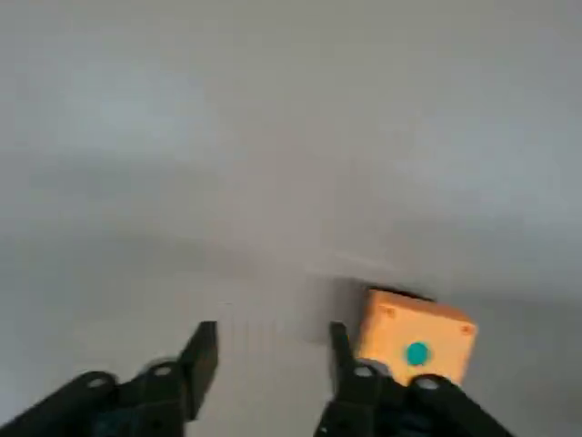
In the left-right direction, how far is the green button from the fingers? 11.4 cm to the right
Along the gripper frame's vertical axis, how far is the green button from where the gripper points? 8.1 cm down
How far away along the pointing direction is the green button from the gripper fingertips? around 14.4 cm
